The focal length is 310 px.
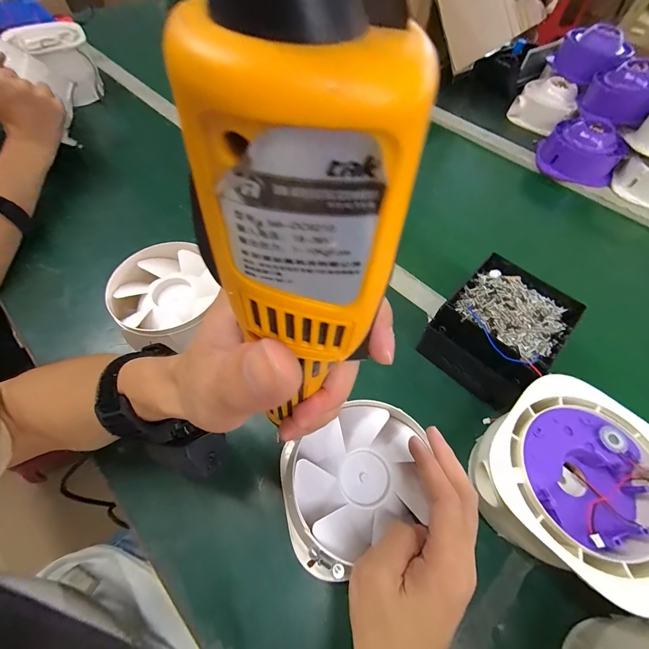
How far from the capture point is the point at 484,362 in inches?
13.06

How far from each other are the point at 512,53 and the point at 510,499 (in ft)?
3.158

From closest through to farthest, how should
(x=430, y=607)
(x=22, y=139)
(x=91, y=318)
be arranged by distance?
(x=430, y=607), (x=91, y=318), (x=22, y=139)

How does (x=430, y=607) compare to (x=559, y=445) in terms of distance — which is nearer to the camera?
(x=430, y=607)

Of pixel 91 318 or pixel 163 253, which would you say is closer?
pixel 163 253

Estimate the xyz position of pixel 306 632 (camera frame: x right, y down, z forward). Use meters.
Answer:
(-0.015, 0.259, 0.263)

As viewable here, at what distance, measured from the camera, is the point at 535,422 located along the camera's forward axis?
260 millimetres

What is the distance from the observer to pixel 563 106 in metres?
0.637

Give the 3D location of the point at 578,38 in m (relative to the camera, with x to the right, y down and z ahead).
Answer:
(0.526, -0.594, 0.651)

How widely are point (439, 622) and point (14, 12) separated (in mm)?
1633

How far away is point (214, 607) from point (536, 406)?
1.057 ft

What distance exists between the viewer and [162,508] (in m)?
0.294

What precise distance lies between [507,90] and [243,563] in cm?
102.5

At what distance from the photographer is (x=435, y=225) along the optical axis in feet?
2.656

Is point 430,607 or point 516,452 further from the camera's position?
point 516,452

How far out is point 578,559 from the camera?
0.696 ft

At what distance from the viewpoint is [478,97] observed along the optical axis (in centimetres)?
78.0

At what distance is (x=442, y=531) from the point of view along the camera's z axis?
186mm

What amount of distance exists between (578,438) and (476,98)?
86.1cm

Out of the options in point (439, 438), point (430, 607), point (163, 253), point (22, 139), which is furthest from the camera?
point (22, 139)

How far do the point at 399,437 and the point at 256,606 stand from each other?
0.626 ft

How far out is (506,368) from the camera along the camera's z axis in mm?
320

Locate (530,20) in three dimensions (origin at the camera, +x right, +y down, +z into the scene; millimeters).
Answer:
(515, -761, 785)
